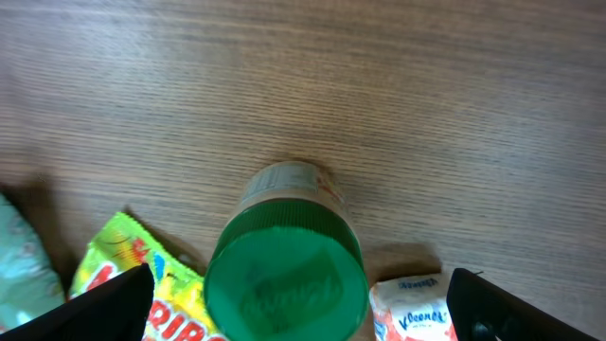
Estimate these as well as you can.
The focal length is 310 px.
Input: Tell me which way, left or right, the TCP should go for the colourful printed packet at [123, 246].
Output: left
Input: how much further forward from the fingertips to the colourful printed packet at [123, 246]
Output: 9.0 centimetres
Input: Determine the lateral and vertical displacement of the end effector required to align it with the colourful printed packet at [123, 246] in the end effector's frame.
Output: 11.7 centimetres left, 5.9 centimetres down
